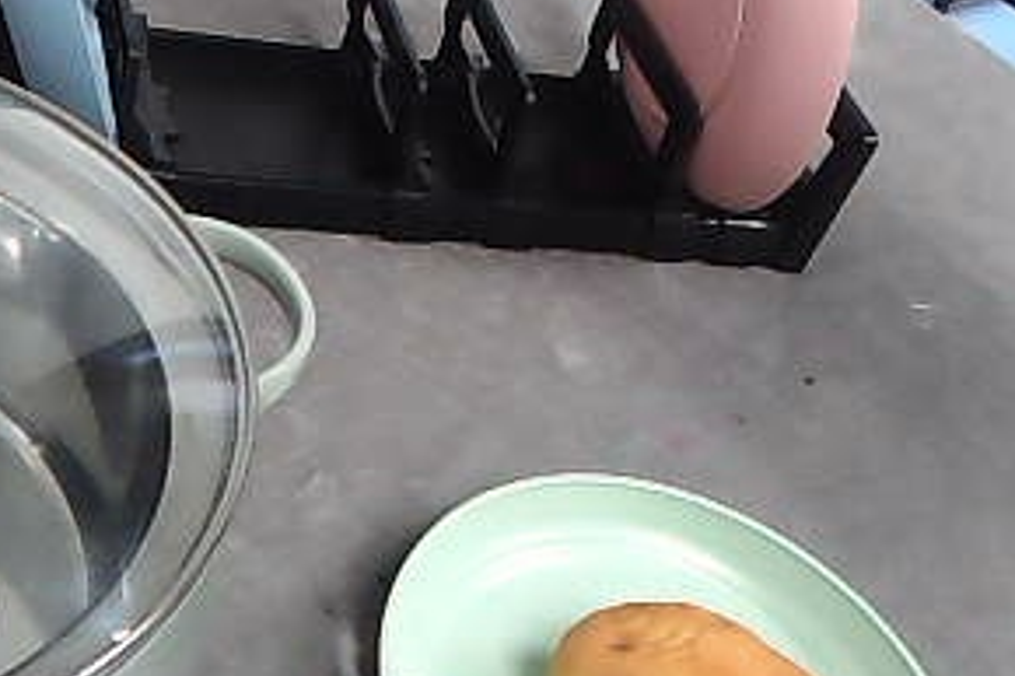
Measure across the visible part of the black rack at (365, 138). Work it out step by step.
Actual size ≈ 11.3 cm
Edge pixels: (458, 238), (492, 2)
Size in pixels = √((492 − 458)² + (238 − 2)²) = 238 px
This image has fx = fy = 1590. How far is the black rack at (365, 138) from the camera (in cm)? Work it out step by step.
Distance = focal length × actual size ÷ size in pixels = 1590 × 11.3 ÷ 238 = 75.5 cm
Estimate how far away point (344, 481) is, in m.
0.582
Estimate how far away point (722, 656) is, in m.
0.495
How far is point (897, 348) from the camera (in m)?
0.743
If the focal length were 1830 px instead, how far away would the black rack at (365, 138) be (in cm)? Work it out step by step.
Distance = focal length × actual size ÷ size in pixels = 1830 × 11.3 ÷ 238 = 86.9 cm
